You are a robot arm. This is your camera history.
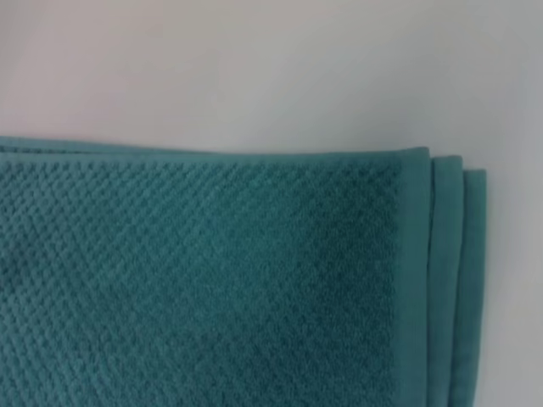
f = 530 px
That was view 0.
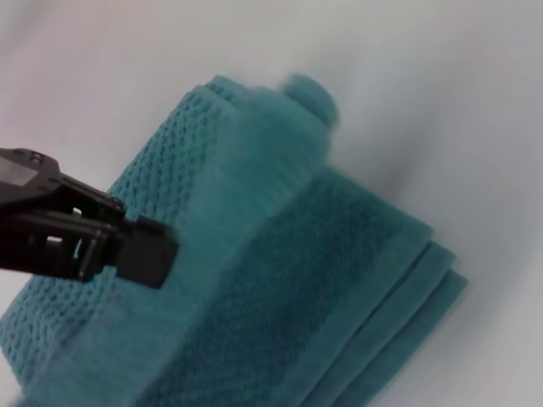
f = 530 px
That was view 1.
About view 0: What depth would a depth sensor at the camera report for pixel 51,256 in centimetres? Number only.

29.0

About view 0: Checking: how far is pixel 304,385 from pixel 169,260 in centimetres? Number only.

9.5

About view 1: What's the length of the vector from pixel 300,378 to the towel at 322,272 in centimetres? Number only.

5.3

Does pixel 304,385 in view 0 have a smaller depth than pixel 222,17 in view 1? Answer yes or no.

yes

